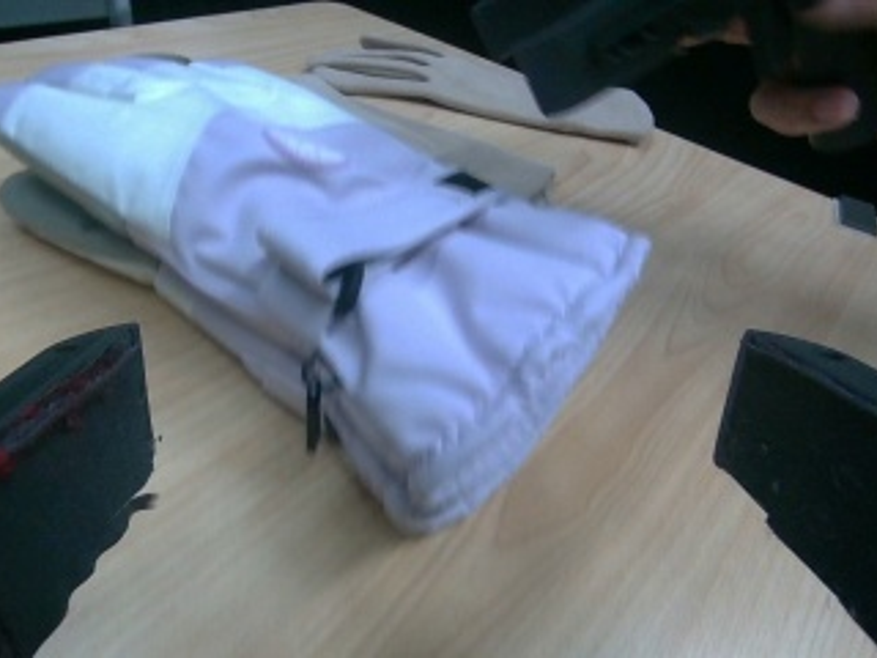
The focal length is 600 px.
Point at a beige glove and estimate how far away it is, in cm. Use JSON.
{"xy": [396, 69], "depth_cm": 43.0}
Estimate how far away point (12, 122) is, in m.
0.231
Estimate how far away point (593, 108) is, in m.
0.427
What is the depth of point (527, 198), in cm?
32.4
